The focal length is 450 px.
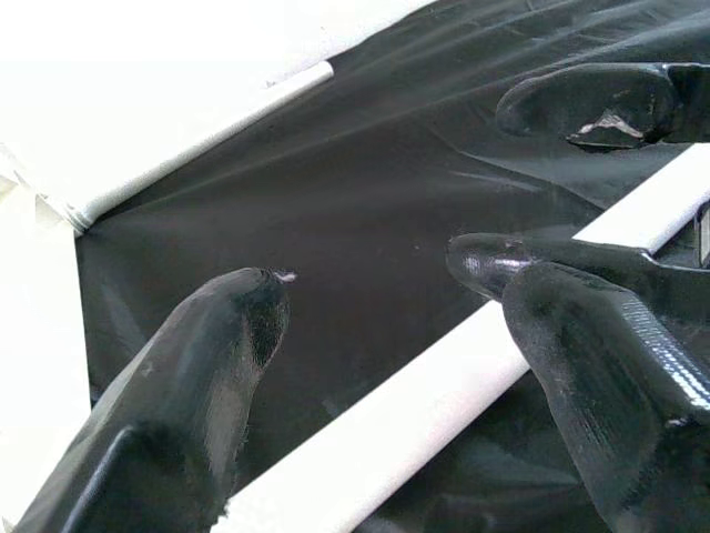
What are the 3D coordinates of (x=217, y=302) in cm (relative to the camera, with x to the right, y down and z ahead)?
(-2.3, 0.6, 7.6)

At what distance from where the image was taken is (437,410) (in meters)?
0.18

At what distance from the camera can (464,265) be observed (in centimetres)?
12.8

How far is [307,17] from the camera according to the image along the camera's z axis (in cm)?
70.4

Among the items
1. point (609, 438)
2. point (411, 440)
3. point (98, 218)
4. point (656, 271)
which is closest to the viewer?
point (609, 438)

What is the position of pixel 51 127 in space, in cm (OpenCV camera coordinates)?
(-39.2, -17.8, 57.7)

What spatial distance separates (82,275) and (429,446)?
1.286 feet

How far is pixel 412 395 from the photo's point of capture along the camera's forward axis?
18.8cm

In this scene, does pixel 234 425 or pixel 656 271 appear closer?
pixel 234 425

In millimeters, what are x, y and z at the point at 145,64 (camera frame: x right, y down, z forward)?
(-288, -274, 612)

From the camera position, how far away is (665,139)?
141 mm

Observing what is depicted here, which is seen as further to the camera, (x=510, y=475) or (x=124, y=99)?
(x=124, y=99)

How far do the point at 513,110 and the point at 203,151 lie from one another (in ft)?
1.62

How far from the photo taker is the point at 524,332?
93mm

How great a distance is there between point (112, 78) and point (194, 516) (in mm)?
675

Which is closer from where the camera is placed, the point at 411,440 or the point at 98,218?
the point at 411,440

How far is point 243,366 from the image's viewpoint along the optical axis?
0.247 ft

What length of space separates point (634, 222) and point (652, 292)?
0.16 meters

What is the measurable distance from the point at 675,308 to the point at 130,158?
2.240ft

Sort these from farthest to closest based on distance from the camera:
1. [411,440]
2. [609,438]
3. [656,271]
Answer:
[411,440], [656,271], [609,438]

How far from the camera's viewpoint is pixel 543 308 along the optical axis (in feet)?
0.28

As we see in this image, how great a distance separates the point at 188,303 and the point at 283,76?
710mm

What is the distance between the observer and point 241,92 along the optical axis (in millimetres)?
690
